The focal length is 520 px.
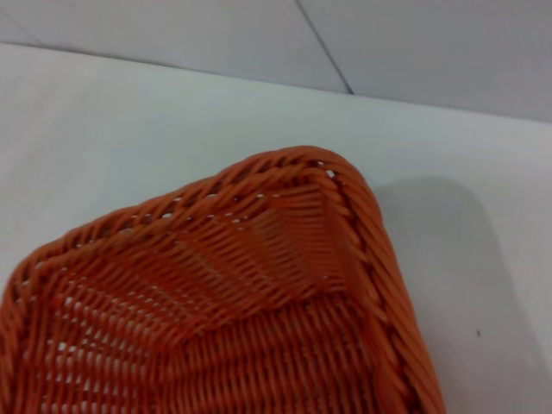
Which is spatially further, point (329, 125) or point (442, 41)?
point (329, 125)

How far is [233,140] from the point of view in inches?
15.34

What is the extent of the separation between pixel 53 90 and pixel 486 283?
44.4 centimetres

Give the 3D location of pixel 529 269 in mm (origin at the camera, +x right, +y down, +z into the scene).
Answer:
(128, 32, 274)

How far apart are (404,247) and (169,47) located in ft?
0.838

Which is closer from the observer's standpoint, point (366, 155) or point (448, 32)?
point (448, 32)

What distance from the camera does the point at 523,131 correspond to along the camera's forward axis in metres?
0.309

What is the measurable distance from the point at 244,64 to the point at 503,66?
7.59 inches

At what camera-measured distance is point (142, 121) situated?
44.2cm

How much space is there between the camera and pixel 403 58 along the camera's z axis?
0.984ft

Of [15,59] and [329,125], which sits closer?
[329,125]

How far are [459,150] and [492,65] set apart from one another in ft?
0.204

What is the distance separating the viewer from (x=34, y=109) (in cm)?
52.1

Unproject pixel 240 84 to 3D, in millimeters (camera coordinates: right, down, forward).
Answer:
(-33, -99, 419)

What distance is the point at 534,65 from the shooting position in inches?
10.16

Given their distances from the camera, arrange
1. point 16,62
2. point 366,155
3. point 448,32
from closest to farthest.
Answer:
point 448,32, point 366,155, point 16,62

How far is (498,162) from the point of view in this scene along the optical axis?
1.007ft

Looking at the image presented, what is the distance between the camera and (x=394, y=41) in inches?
11.37

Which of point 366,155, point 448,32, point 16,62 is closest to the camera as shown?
point 448,32

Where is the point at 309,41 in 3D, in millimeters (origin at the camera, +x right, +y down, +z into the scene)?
(17, -104, 327)

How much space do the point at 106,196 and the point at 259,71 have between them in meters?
0.155

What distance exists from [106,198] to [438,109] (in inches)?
10.12

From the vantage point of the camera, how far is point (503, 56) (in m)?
0.262
